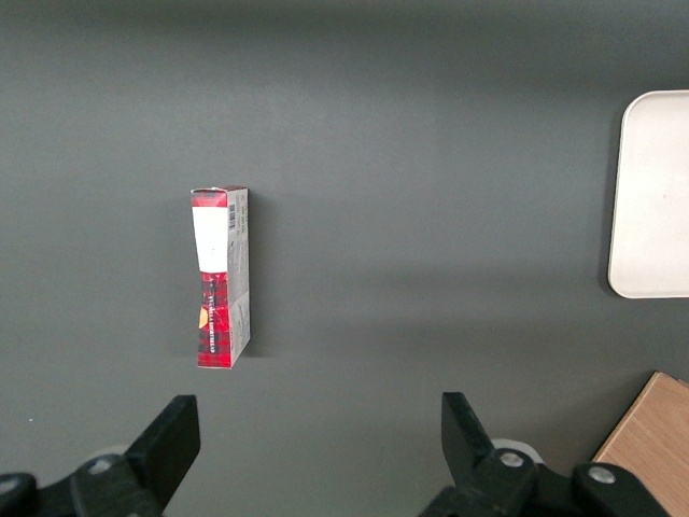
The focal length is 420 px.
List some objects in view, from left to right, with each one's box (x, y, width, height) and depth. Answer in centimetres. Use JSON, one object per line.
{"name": "red and white box", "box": [192, 186, 58, 182], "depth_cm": 43.9}
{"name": "brown wooden block", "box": [594, 372, 95, 145], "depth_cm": 55.0}
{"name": "white tray", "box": [608, 90, 81, 208], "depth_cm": 55.1}

